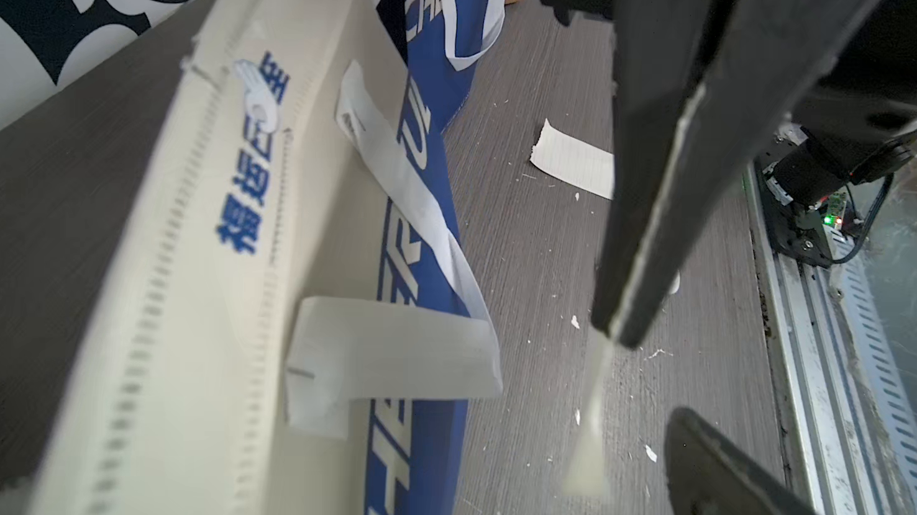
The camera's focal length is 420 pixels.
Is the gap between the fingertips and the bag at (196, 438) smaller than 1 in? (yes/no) no
